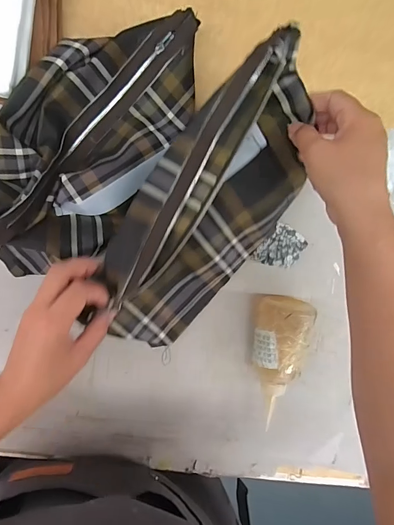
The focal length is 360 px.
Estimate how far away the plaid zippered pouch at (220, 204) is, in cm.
36.5
